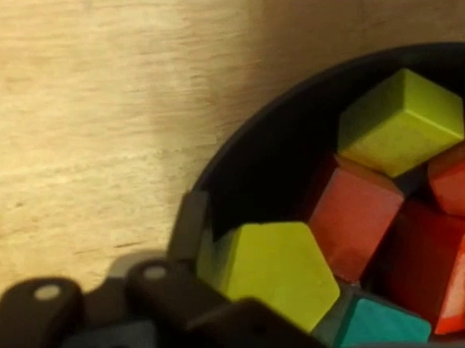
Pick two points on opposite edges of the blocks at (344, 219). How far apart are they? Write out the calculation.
True size ≈ 2.7 cm
Endpoints: (314, 206), (382, 237)
Size in the image = √((382 - 314)² + (237 - 206)²) = 75 px
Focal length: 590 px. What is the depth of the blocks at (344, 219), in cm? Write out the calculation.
Distance = focal length × true size / size in the image = 590 × 2.7 / 75 = 21.2 cm
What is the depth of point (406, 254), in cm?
21.9
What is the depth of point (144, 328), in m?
0.110
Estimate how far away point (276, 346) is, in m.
0.087
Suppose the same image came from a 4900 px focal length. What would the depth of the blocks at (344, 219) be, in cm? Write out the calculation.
Distance = focal length × true size / size in the image = 4900 × 2.7 / 75 = 176.4 cm
